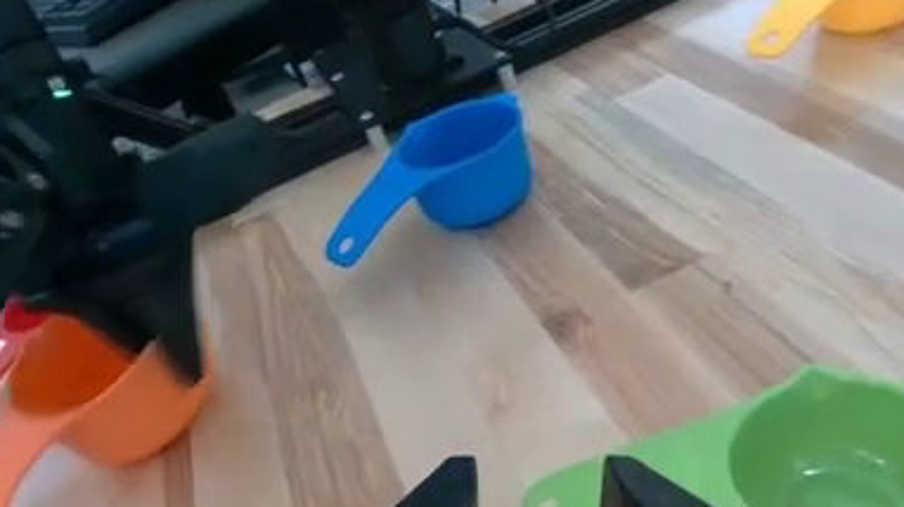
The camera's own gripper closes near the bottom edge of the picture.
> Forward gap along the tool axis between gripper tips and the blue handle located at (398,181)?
Close to 32.8 cm.
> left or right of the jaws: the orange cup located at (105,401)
Left, judging by the image.
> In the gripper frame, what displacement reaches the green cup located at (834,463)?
The gripper should go 10.7 cm right, 6.2 cm down and 12.7 cm forward.
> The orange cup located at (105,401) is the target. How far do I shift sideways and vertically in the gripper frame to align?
It's 17.6 cm left and 8.1 cm down.
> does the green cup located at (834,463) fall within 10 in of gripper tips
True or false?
True.
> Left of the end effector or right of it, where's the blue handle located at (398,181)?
From what I can see, left.
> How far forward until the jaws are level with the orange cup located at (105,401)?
Roughly 21.9 cm.
